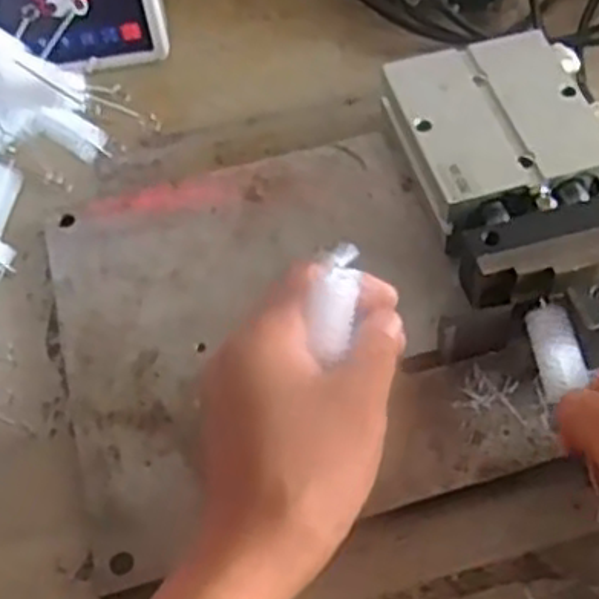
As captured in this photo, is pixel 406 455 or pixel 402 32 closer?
pixel 406 455

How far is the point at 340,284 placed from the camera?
377 millimetres

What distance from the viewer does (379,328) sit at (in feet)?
1.328

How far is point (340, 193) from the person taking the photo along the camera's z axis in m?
0.524

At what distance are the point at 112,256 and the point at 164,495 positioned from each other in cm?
14.5

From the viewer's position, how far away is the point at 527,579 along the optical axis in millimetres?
397

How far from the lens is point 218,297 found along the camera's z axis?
0.488 m

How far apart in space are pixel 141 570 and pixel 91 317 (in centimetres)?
13.8

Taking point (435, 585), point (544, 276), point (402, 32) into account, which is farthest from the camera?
point (402, 32)

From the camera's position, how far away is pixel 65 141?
21.29 inches

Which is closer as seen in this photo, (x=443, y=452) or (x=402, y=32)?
(x=443, y=452)

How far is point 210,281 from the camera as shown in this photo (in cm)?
49.4

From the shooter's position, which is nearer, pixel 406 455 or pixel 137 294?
pixel 406 455

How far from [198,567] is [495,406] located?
0.532ft

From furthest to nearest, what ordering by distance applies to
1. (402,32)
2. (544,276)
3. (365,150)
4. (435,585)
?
(402,32) > (365,150) > (544,276) > (435,585)

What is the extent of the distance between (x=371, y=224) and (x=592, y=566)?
212 mm

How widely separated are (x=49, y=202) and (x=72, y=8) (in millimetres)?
122

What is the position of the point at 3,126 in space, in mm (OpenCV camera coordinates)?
(-163, -96, 532)

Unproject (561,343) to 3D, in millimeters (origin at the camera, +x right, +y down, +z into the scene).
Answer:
(118, 20, 416)

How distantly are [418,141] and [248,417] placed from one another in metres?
0.194

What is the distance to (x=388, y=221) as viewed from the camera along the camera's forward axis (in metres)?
0.510

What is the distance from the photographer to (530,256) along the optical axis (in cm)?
43.4

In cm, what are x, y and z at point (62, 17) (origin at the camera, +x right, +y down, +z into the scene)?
(-14.2, -17.0, 57.6)
